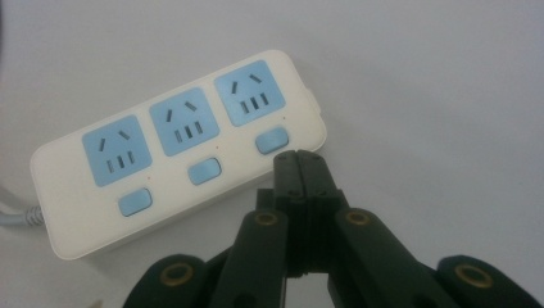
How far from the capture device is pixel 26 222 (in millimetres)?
162

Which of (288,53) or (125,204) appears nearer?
(125,204)

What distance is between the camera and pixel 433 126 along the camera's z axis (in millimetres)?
192

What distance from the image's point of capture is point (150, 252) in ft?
0.58

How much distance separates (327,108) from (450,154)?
8.9 centimetres

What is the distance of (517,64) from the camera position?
20.1cm

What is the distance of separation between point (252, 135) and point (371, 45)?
0.12 meters

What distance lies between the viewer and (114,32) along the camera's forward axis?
0.21 meters

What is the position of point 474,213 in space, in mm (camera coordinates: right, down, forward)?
(132, 39, 180)

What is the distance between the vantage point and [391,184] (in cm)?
18.5

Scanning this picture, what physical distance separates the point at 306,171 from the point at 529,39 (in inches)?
8.98

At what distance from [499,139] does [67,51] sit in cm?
31.6

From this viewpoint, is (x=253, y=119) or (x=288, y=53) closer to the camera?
(x=253, y=119)

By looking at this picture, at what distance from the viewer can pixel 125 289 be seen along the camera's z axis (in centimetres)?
17.3

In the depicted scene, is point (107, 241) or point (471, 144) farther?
point (471, 144)

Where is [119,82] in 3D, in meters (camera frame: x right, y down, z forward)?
(-0.110, -0.051, 0.201)

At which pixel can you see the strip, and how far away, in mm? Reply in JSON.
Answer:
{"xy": [180, 159], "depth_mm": 159}

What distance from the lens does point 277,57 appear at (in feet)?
0.57
